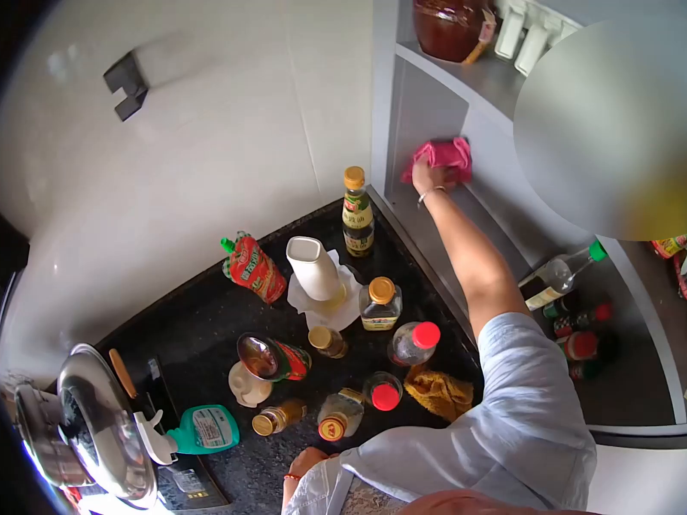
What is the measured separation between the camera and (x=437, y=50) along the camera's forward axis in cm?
22.7

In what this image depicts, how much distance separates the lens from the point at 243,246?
47.1 centimetres

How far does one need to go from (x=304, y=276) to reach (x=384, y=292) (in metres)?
0.136

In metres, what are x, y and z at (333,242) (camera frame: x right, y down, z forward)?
(-0.023, -0.035, 0.611)

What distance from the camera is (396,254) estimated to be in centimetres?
56.8

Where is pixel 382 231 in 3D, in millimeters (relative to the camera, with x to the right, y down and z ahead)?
(87, -59, 591)

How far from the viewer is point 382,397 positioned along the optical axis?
0.312 m

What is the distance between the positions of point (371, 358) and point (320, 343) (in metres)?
0.219

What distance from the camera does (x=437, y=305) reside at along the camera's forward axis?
506 mm

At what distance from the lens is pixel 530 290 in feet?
1.362

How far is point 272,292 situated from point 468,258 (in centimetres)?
40.2

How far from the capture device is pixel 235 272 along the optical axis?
0.467 metres

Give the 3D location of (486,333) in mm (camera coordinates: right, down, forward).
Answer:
(167, 93, 273)

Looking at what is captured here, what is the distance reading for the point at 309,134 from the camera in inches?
16.33

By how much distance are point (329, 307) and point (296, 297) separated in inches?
2.99

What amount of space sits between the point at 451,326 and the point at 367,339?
0.176 m

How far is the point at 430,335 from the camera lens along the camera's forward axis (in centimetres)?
30.0
